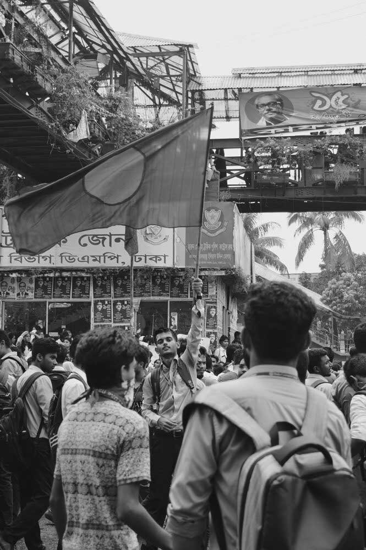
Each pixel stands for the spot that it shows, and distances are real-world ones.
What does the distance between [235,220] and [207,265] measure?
1.80m

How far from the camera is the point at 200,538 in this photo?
6.78ft

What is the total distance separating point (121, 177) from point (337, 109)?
2017cm

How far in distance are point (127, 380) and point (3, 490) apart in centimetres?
405

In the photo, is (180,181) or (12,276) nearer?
(180,181)

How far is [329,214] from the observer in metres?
46.5

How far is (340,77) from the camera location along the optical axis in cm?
2598

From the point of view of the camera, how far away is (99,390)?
3000mm

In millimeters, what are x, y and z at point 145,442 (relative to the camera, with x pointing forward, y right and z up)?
(2846, -160, -714)

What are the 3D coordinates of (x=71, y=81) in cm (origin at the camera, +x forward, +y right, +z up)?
(1554, -260, 452)

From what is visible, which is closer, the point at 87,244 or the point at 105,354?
the point at 105,354

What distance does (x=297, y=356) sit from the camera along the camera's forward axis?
2.23 metres

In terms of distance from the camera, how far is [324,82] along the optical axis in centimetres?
2577

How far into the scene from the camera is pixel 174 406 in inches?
229

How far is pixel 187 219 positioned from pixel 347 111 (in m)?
20.4

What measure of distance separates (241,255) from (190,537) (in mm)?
19941

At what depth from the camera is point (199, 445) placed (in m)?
2.03

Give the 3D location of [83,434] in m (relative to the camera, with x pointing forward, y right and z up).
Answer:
(2.87, -0.43, -0.69)

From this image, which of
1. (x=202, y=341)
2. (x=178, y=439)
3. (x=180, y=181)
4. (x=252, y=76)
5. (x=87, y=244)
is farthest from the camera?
(x=252, y=76)

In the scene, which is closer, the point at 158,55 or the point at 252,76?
the point at 158,55

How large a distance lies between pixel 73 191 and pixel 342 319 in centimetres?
4014

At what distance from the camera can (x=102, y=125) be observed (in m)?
18.4

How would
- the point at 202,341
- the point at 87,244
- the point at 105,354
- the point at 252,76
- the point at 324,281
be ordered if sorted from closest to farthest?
the point at 105,354 → the point at 202,341 → the point at 87,244 → the point at 252,76 → the point at 324,281
